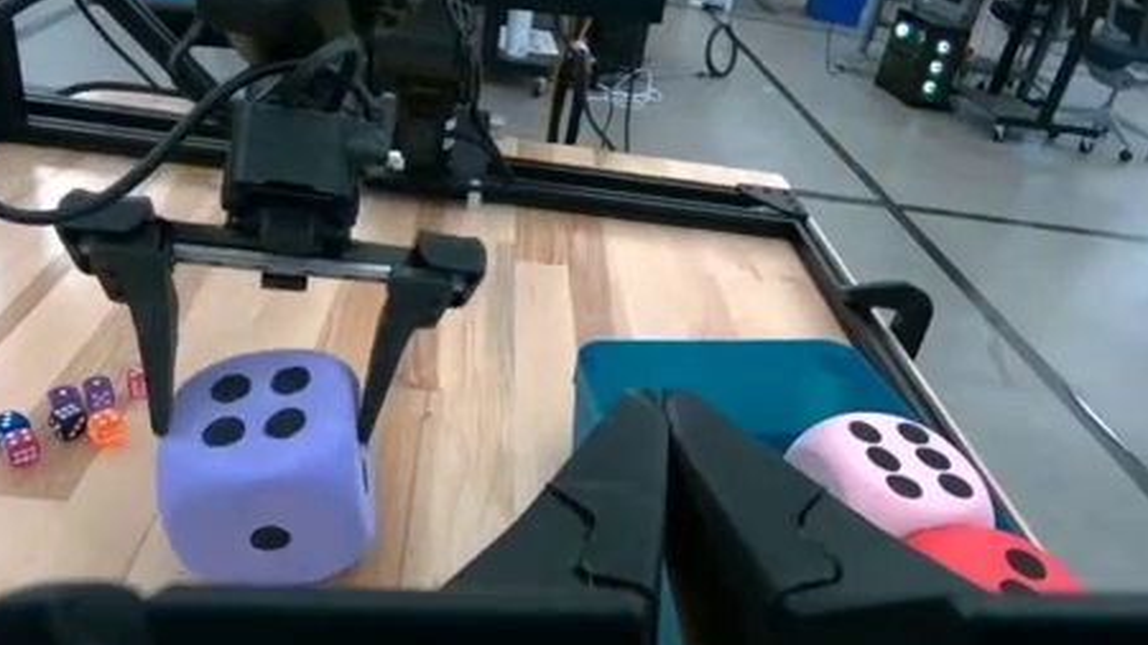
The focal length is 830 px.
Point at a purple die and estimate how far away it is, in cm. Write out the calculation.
Location: (258, 457)
Edge pixels: (155, 483), (363, 457)
Span in pixels = sqrt((363 - 155)^2 + (483 - 457)^2) = 210 px
Physical span: about 8.3 cm
Depth = focal length * physical span / span in pixels = 830 * 8.3 / 210 = 32.8 cm
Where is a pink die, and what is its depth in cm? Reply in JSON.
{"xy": [881, 462], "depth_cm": 40.0}
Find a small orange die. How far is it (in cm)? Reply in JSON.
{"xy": [105, 424], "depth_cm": 43.4}
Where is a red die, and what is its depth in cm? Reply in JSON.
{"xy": [991, 557], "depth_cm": 35.5}
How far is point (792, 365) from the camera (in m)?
0.523
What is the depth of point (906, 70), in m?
4.595
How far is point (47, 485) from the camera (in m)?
0.404
